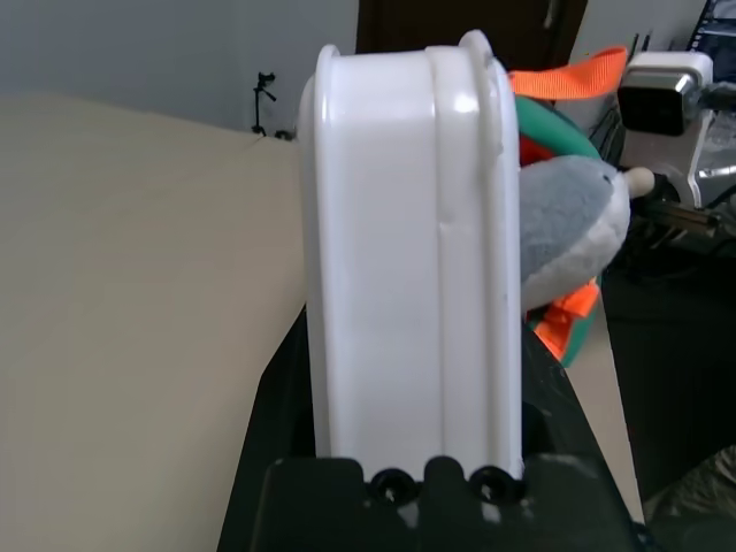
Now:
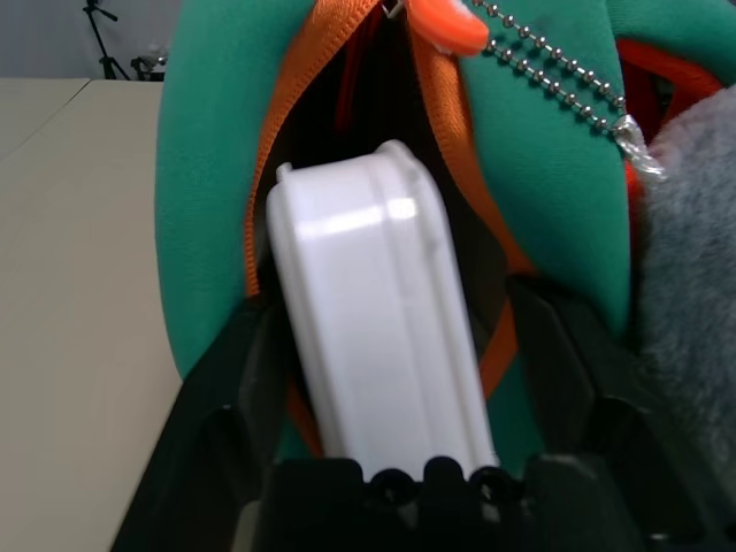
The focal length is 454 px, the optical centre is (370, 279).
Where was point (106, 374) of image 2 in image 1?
[249, 296]
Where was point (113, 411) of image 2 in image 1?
[249, 316]
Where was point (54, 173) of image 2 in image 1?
[235, 183]
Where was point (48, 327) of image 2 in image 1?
[219, 264]
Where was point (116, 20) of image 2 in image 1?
[275, 100]
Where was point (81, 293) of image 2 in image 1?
[241, 252]
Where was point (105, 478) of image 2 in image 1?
[239, 346]
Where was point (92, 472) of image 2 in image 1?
[233, 341]
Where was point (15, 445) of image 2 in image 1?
[193, 315]
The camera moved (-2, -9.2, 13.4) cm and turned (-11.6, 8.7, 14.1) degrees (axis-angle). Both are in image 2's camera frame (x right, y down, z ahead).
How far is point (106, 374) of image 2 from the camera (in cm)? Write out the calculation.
In image 1: (249, 296)
Lens distortion: small
Corrected for the turn = (249, 296) rotated by (11.6, -8.7, -14.1) degrees = (168, 242)
Parallax in y = 242 - 374 = -132 px
Pixels from centre = 242 - 279 = -37 px
Depth = (focal length * move down - pixels from centre * move ahead) / parallax = (454 * (-9.2) - (-37) * 13.4) / (-132) = (-4176.8 - (-495.8)) / (-132) = -3681 / (-132) = 27.9 cm
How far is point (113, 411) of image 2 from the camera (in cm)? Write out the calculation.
In image 1: (249, 316)
Lens distortion: small
Corrected for the turn = (249, 316) rotated by (11.6, -8.7, -14.1) degrees = (174, 263)
Parallax in y = 263 - 411 = -148 px
Pixels from centre = 263 - 279 = -16 px
Depth = (focal length * move down - pixels from centre * move ahead) / parallax = (454 * (-9.2) - (-16) * 13.4) / (-148) = (-4176.8 - (-214.4)) / (-148) = -3962.4 / (-148) = 26.8 cm
